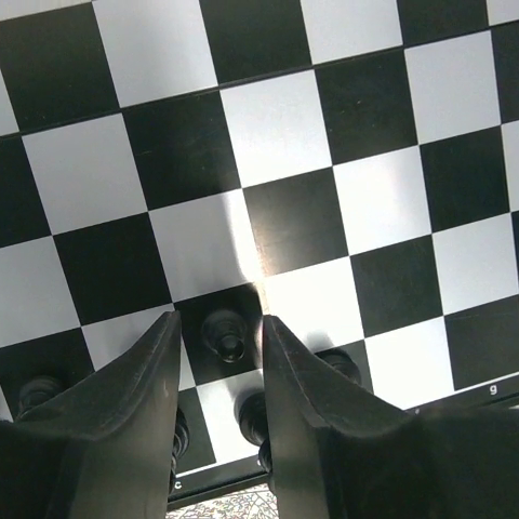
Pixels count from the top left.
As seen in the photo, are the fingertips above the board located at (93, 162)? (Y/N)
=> N
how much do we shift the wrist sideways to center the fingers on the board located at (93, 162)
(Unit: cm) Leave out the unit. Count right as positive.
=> -4.1
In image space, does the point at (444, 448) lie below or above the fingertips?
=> below
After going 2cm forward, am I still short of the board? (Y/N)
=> Y
